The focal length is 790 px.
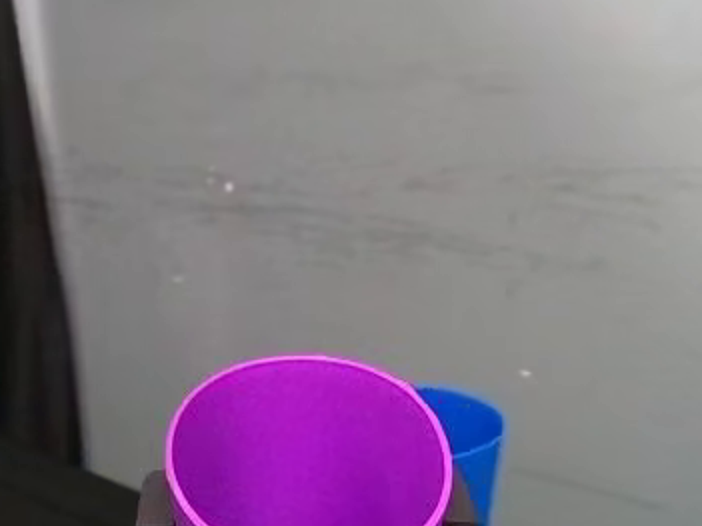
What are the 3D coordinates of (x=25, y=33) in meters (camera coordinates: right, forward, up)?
(-0.406, 0.932, 0.288)

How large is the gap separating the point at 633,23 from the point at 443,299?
27.2 centimetres

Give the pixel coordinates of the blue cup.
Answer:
(463, 449)

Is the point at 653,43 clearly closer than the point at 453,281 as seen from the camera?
Yes

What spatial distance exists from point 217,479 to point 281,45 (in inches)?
25.46

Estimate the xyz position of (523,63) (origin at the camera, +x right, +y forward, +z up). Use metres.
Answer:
(0.133, 0.639, 0.158)

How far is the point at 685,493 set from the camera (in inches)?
25.60

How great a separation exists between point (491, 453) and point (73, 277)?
855mm

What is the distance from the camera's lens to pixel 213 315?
0.888 metres

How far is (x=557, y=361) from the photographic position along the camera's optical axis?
0.680 metres

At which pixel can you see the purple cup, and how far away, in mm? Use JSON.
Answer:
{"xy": [309, 523], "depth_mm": 175}

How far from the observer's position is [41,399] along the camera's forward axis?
0.988m

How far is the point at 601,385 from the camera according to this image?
0.665 m

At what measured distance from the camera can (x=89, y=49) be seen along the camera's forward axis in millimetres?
905

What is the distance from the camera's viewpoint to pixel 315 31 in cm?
73.3

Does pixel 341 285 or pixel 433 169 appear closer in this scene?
pixel 433 169

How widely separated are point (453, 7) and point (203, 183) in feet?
1.101

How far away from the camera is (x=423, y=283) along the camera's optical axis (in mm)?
732
